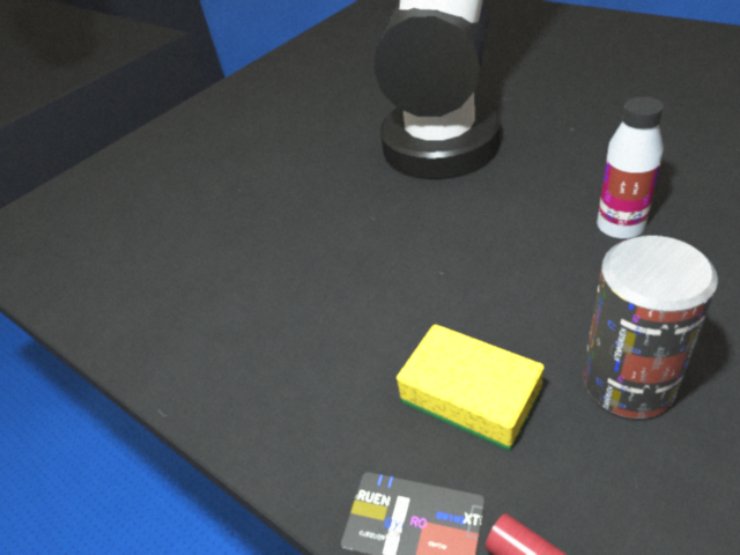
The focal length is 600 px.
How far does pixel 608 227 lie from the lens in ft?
1.840

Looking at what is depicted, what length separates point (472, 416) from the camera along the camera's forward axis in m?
0.418

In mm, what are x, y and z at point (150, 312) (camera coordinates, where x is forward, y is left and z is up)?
(579, 210, -34)

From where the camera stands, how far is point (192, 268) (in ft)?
2.025

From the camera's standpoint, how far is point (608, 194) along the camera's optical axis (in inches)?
21.28

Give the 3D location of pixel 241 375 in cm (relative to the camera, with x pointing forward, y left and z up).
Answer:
(50.7, 10.9, -8.2)

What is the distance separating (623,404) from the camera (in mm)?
414

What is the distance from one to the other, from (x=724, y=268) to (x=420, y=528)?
13.75 inches

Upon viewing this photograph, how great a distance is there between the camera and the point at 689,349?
0.377m

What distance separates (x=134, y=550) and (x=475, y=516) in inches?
34.98

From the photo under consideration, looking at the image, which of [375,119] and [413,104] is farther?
[375,119]

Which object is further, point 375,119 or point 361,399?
point 375,119

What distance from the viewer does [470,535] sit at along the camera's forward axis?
0.383 m

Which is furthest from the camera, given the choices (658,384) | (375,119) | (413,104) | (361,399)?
(375,119)

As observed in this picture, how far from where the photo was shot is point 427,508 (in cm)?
40.0

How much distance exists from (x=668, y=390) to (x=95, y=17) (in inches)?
54.47

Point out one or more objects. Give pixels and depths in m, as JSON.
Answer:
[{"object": "card", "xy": [412, 518], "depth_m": 0.397}, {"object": "bottle", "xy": [631, 169], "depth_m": 0.508}, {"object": "can", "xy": [646, 324], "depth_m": 0.355}, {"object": "sponge", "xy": [471, 385], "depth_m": 0.427}]

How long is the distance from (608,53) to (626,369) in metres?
0.600
